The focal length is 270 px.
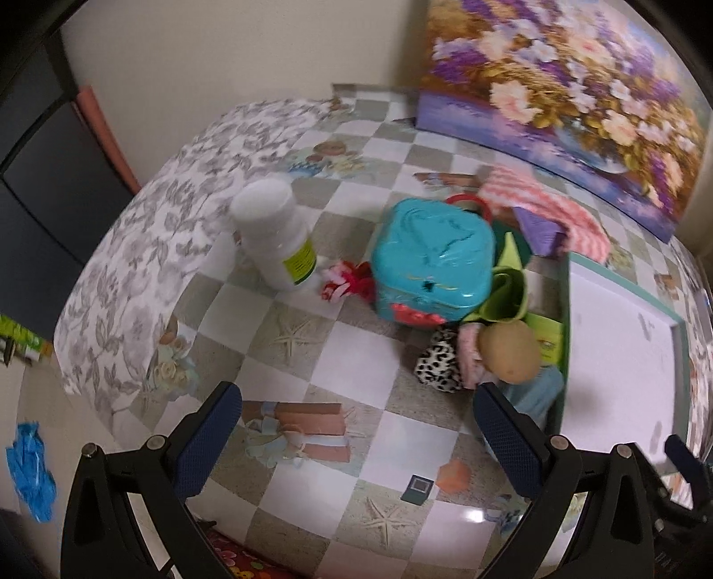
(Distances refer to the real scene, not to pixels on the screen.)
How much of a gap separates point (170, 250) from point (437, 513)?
424 millimetres

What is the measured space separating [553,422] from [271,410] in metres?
0.25

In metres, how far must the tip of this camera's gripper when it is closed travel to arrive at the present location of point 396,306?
0.08

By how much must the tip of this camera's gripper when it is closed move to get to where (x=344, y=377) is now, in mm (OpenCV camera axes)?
(-9, 25, 95)

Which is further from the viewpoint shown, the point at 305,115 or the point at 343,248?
the point at 305,115

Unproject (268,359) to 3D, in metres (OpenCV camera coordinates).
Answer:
(-0.078, 0.048, 0.235)

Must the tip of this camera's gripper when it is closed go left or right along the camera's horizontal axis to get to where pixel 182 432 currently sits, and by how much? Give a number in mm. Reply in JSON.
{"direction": "left", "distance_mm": 54}

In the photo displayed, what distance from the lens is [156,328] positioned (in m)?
0.26

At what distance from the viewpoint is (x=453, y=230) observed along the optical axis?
177 millimetres

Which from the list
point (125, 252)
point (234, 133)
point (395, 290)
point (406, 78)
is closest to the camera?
point (395, 290)

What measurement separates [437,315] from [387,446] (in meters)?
0.11

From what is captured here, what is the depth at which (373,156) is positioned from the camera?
0.35 m

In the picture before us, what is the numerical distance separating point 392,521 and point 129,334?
1.158ft

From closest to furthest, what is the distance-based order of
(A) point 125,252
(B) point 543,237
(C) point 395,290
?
(C) point 395,290
(B) point 543,237
(A) point 125,252

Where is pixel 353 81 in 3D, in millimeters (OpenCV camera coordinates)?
(-4, -462, 422)

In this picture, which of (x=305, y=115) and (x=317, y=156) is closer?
(x=317, y=156)

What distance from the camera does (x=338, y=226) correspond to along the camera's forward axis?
0.30 meters

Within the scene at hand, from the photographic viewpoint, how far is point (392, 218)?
0.19 m

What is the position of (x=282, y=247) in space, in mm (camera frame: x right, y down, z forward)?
(-57, -46, 205)

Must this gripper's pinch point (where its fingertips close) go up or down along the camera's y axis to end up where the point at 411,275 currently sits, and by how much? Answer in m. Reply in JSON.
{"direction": "up", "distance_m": 0.054}

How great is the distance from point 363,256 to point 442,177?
6.80 inches

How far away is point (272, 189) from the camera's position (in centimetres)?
18.6

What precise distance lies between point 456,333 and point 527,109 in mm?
394

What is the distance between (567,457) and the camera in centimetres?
5.2

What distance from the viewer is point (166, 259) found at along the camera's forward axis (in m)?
0.30

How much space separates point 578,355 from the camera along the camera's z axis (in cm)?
21.0

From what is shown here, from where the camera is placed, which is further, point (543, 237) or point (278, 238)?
point (543, 237)
